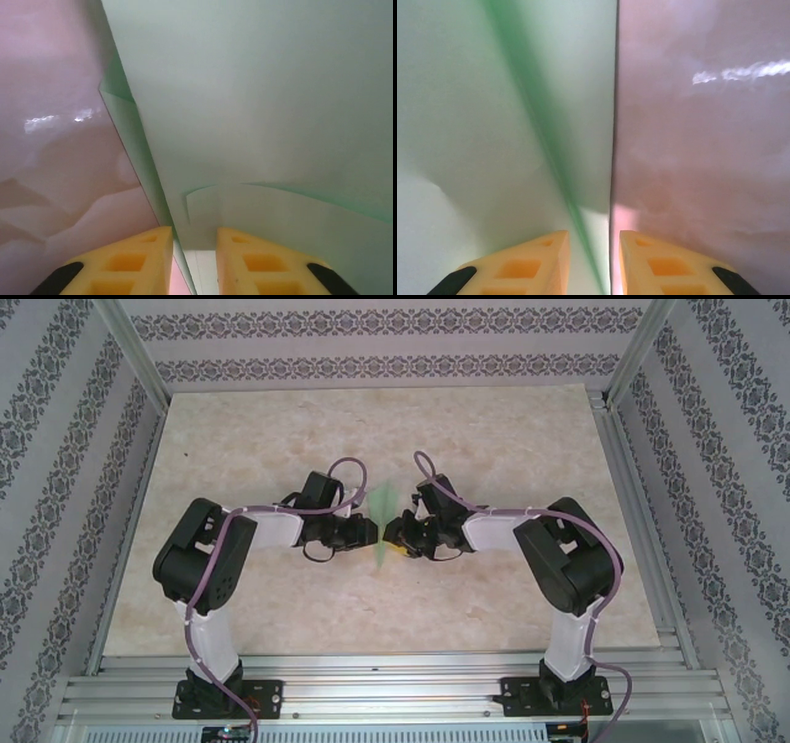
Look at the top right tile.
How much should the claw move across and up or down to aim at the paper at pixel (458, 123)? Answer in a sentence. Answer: Move 3.8 centimetres to the left and 5.0 centimetres up.
